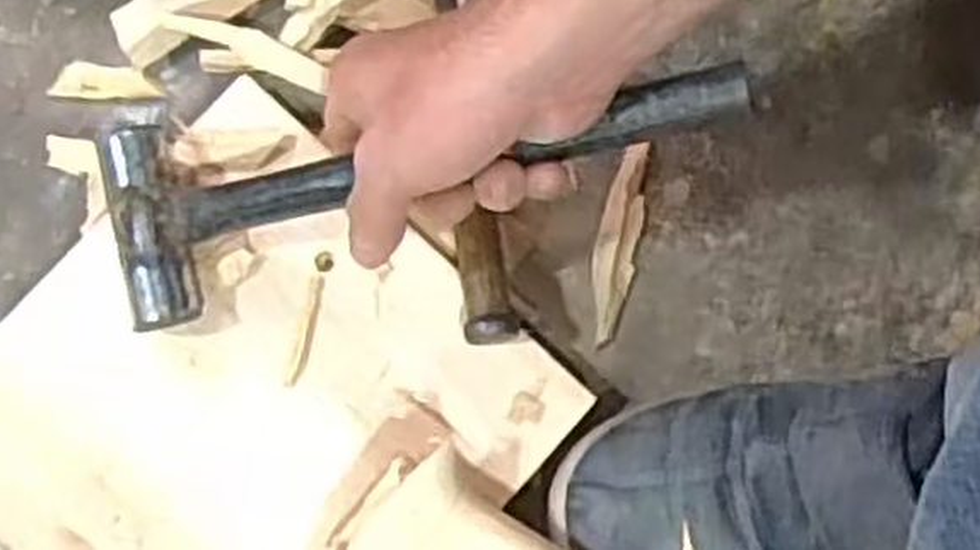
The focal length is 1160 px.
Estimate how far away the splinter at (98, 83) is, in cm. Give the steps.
Edges: (49, 88), (165, 96)
Physical span across the view ≈ 5.8 cm
Span in the image = √((165 − 49)² + (96 − 88)²) = 116 px
Depth = focal length × physical span / span in the image = 1160 × 5.8 / 116 = 58.0 cm
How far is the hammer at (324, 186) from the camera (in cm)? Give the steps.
Edges: (115, 233), (754, 105)
Physical span across the view ≈ 26.7 cm
Span in the image = √((754 − 115)² + (233 − 105)²) = 652 px
Depth = focal length × physical span / span in the image = 1160 × 26.7 / 652 = 47.5 cm
